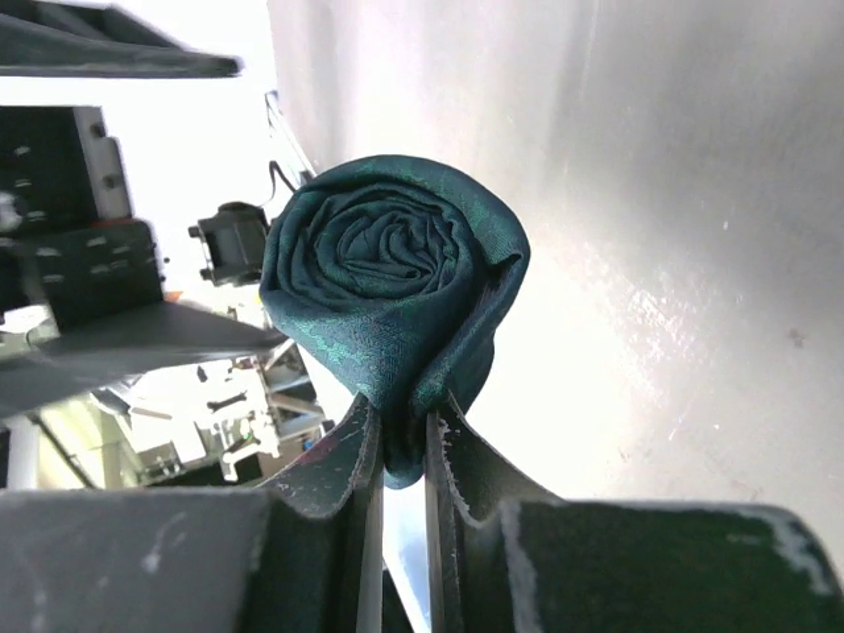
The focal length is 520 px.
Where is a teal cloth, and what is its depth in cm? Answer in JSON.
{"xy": [397, 260], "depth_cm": 14.6}
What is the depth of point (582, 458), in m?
0.265
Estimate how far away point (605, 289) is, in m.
0.216
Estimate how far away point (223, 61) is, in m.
0.159
